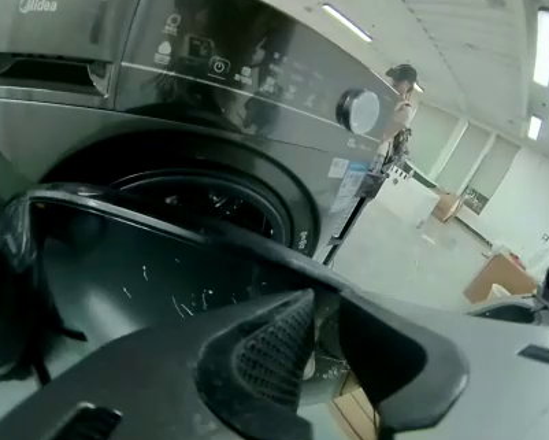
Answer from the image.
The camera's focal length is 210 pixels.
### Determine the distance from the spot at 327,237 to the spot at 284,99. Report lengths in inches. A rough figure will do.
12

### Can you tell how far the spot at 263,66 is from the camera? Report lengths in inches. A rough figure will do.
7

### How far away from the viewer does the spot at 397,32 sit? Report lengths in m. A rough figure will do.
2.29

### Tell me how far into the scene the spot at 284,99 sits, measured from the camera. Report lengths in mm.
206

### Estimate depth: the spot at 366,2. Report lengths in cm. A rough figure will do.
193

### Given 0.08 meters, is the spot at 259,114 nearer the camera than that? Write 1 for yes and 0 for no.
0

